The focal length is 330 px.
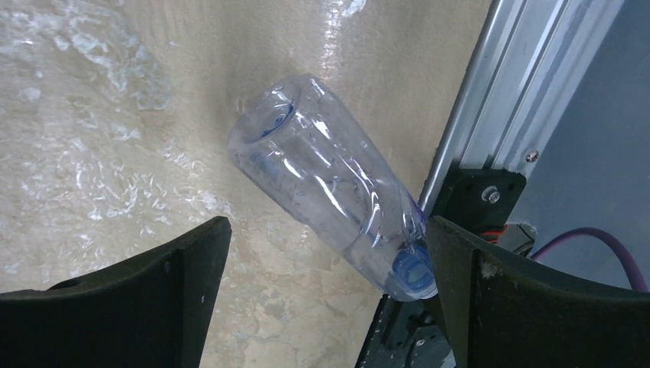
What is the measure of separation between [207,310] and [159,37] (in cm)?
11.6

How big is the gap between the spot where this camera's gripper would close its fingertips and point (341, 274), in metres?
0.123

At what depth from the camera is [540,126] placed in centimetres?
23.2

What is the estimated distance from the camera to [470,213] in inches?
10.28

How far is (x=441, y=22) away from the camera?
0.178 meters

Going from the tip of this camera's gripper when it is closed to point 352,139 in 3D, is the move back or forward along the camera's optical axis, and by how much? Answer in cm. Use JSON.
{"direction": "forward", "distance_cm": 2.8}

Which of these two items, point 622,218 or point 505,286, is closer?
point 505,286

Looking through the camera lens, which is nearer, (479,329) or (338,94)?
(479,329)

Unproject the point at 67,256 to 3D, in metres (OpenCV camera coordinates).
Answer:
(-0.146, 0.038, 0.180)

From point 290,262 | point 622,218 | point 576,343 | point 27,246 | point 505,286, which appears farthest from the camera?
point 622,218

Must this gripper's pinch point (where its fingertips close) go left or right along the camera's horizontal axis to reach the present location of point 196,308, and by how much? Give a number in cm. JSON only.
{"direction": "left", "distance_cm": 4.5}

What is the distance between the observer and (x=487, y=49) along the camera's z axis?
0.629 feet

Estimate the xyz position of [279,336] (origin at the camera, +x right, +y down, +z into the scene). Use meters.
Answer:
(-0.043, 0.124, 0.277)

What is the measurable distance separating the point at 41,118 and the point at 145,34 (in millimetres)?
59

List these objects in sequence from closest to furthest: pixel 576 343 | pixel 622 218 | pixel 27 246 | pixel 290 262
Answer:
pixel 576 343 < pixel 27 246 < pixel 290 262 < pixel 622 218

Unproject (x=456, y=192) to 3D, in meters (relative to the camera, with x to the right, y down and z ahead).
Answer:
(0.093, 0.003, 0.244)

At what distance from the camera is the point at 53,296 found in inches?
2.36

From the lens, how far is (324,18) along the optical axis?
0.159 meters

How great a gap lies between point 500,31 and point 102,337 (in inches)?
8.85

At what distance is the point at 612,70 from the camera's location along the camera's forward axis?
227mm

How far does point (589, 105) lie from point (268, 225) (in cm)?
24.5

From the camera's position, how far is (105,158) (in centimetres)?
16.0

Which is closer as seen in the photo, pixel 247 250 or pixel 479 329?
pixel 479 329

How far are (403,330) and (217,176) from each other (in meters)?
0.239

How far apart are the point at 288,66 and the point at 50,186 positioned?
0.130 m

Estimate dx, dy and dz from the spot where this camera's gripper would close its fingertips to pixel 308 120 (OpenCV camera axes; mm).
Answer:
(-10, -49, 14)

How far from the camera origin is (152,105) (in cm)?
15.5
